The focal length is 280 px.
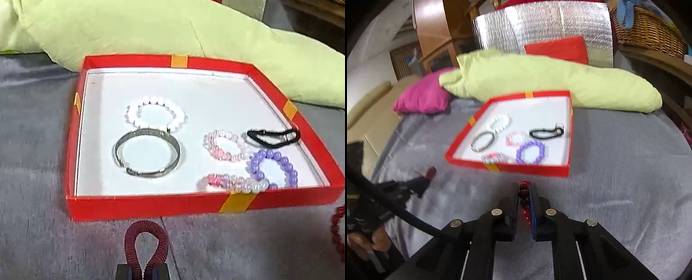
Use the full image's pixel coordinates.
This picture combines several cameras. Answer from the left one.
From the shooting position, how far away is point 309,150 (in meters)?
0.31

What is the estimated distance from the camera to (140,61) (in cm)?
40.3

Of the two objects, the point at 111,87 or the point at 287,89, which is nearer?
the point at 111,87

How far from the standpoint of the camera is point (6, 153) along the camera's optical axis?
0.24 m

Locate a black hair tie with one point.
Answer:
(273, 136)

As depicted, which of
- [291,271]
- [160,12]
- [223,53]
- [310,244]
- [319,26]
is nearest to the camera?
[291,271]

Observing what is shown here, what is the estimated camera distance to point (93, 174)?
23.7 cm

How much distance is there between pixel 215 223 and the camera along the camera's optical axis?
0.21 metres

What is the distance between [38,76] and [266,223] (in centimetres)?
38.8

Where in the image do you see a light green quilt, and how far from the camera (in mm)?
[138, 23], 379 mm

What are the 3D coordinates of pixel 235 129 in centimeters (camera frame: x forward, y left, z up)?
(32.0, -7.3, 1.4)

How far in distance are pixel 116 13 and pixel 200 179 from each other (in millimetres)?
267

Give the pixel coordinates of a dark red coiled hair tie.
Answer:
[145,241]

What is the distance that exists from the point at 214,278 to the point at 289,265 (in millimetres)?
68

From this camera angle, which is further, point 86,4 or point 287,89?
point 287,89

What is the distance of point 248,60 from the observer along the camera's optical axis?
1.437ft

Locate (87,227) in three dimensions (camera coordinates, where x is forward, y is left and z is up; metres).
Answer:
(0.191, 0.063, -0.064)

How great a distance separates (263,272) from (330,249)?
0.08 metres

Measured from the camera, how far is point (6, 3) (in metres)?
0.32

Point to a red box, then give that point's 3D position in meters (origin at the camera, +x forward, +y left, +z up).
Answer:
(152, 206), at (0.202, 0.015, -0.049)

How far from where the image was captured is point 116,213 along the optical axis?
0.20m
